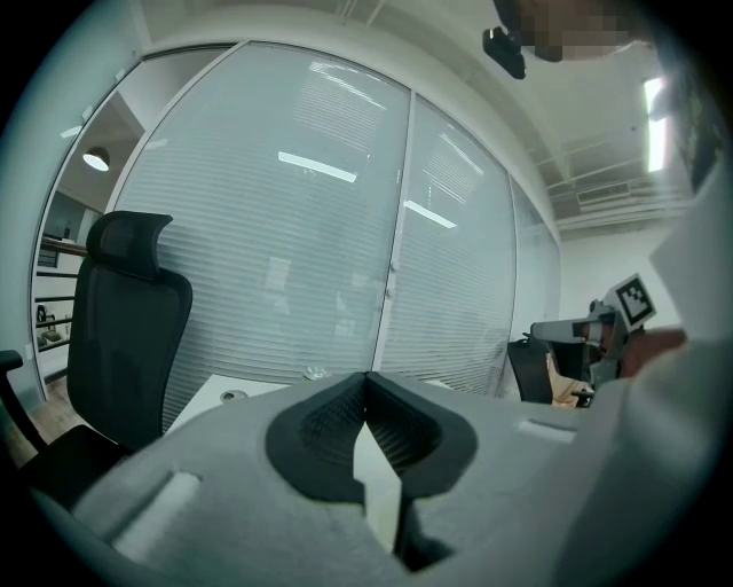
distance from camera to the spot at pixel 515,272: 42.4 in
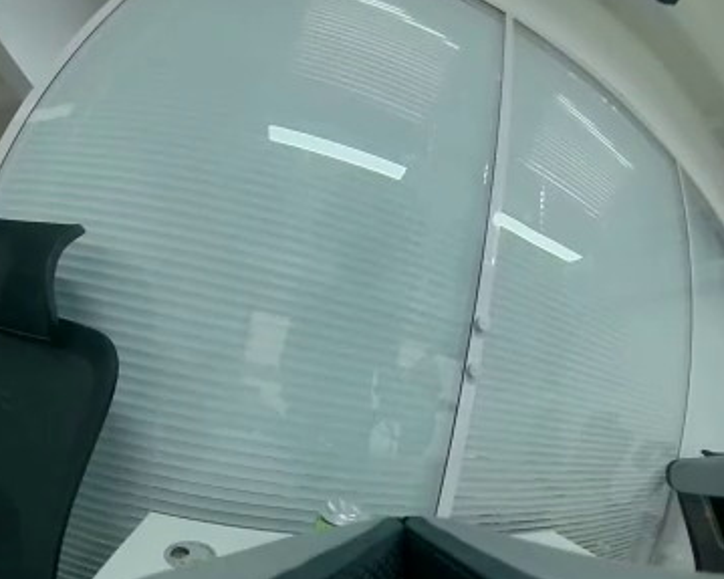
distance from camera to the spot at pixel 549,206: 28.4 in
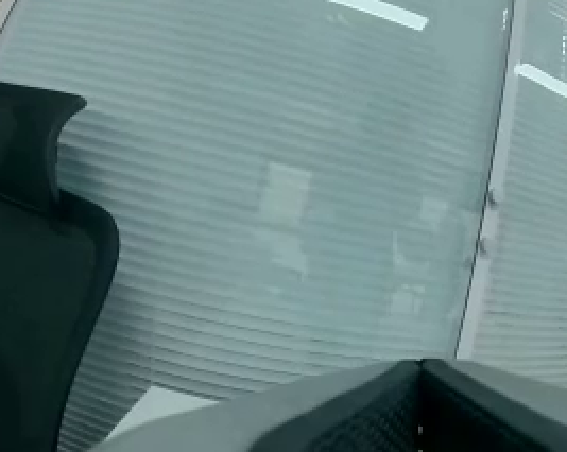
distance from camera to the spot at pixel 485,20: 19.8 in
